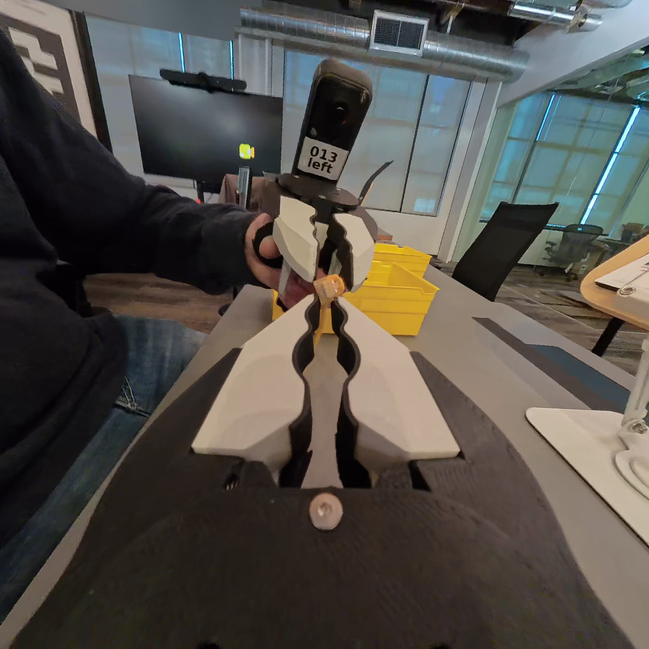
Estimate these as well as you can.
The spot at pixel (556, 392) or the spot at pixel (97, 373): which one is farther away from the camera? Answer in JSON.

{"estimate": "spot at pixel (556, 392)"}

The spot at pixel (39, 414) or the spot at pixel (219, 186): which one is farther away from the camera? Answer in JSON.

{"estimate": "spot at pixel (219, 186)"}

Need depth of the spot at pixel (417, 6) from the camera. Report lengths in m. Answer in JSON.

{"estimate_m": 3.56}

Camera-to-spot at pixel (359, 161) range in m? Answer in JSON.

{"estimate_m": 4.67}

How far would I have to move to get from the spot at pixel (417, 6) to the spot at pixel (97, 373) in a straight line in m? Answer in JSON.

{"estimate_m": 5.52}

